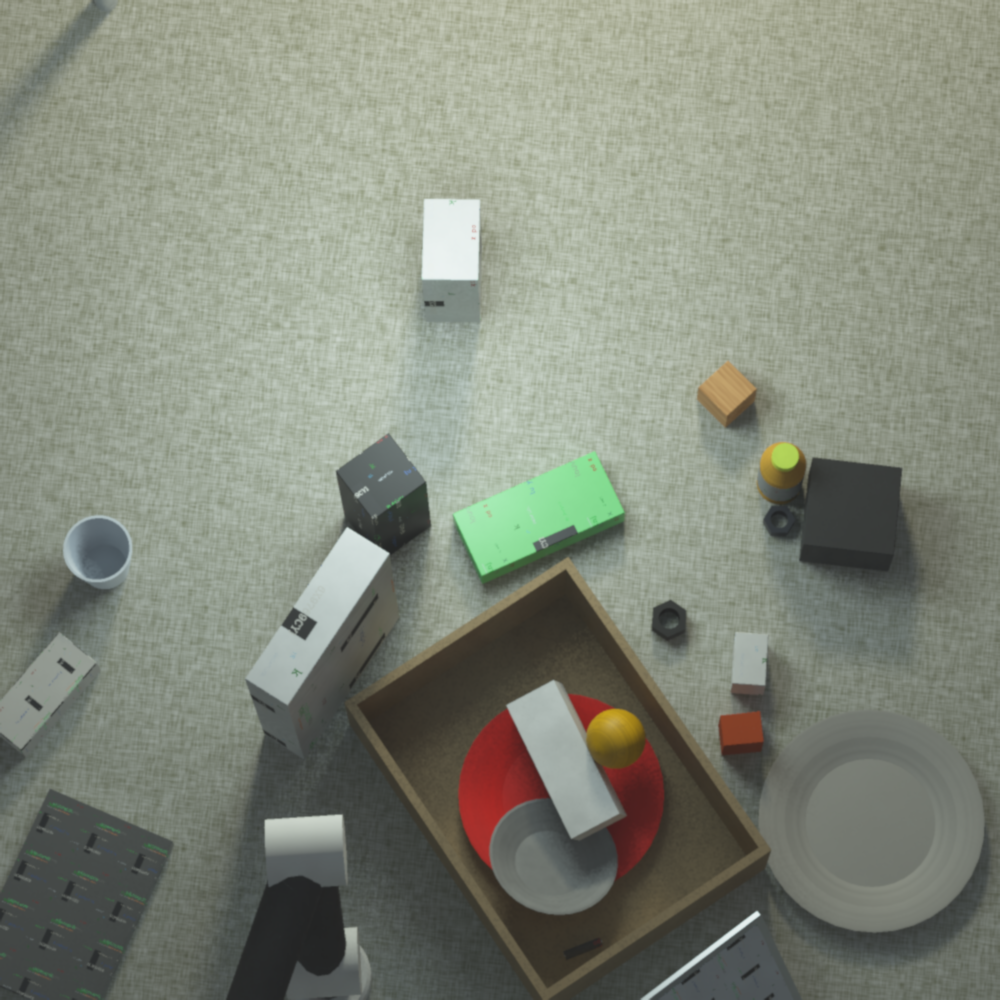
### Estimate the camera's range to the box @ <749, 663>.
4.21 m

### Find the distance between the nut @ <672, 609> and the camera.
4.26 m

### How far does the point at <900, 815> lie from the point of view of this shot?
4.21 m

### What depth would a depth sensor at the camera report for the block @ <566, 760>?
4.16 m

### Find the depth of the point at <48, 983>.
4.15 m

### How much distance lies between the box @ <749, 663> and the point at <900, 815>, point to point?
0.24 m

